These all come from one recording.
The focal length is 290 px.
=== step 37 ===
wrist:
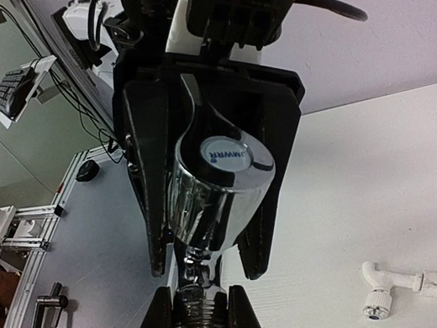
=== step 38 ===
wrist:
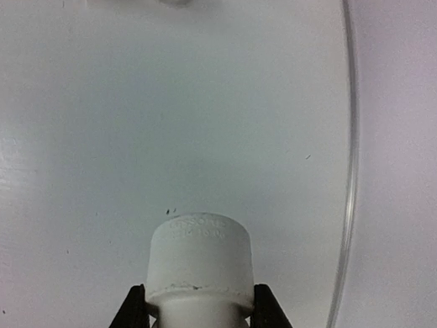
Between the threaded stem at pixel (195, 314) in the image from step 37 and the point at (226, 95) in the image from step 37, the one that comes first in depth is the threaded stem at pixel (195, 314) in the image from step 37.
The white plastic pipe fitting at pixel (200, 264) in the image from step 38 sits 0.08 m from the camera.
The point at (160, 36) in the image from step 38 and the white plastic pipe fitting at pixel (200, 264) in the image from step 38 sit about 0.32 m from each other.
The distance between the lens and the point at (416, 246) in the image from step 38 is 0.38 m.
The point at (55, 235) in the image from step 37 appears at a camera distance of 0.71 m.
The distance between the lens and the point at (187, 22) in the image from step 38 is 0.35 m.
